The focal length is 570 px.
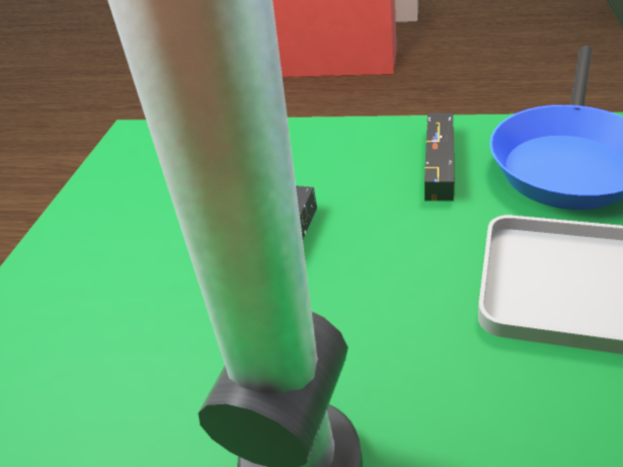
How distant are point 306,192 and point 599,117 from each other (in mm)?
490

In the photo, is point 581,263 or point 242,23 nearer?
point 242,23

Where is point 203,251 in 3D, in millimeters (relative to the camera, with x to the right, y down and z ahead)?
(-60, 10, 321)

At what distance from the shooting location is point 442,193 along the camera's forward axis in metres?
0.83

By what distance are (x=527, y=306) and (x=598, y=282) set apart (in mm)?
99

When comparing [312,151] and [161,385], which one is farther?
[312,151]

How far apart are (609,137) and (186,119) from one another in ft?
2.69

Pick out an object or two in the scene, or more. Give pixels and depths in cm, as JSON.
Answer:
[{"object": "box", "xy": [440, 157], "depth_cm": 85.7}, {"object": "tray", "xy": [581, 287], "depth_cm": 67.3}, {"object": "pan", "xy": [574, 151], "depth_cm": 87.8}]

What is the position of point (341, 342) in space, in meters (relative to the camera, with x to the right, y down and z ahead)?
(0.025, 0.090, 0.469)

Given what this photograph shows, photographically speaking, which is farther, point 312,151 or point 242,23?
point 312,151

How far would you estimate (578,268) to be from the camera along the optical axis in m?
0.70

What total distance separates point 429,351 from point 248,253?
0.39 m

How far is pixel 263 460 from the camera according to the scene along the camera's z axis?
451 mm

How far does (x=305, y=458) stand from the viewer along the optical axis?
422 mm

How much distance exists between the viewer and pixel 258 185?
0.954 feet

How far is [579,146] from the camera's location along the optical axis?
886 millimetres

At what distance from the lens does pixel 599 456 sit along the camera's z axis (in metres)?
0.52

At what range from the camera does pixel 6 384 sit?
0.69m
